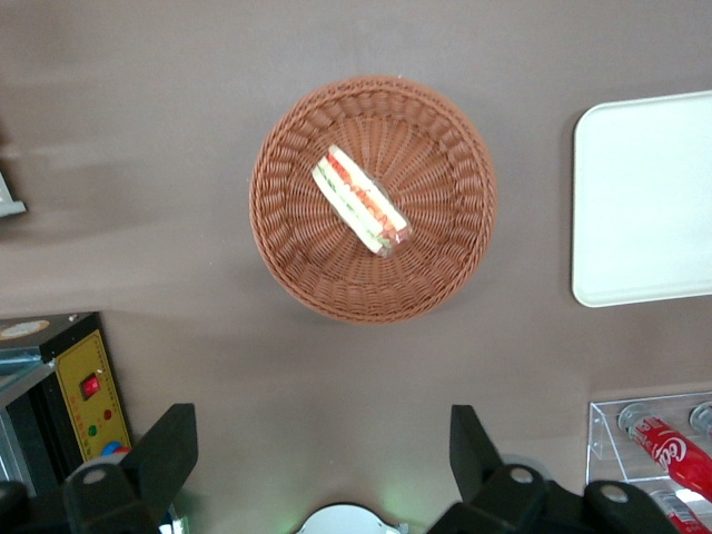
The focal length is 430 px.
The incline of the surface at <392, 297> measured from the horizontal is 50°.
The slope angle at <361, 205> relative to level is 43°.
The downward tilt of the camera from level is 75°.
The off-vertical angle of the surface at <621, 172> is 90°.
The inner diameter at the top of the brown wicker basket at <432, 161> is 275 millimetres.
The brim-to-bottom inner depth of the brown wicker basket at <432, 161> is 45 millimetres.
